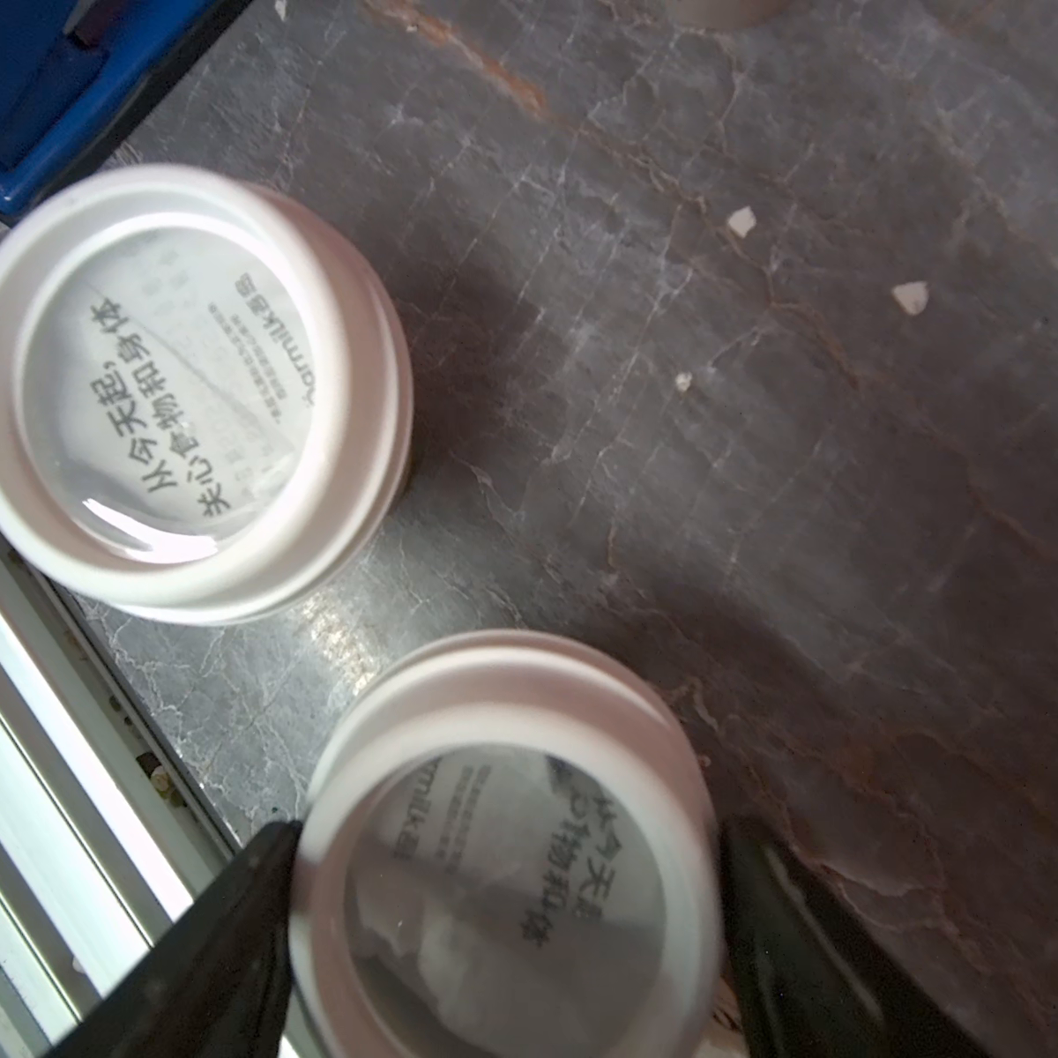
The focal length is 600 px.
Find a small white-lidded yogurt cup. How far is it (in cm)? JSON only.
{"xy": [189, 391], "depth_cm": 10.6}
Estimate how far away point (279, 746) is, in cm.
17.0
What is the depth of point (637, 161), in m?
0.165
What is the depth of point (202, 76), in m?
0.174
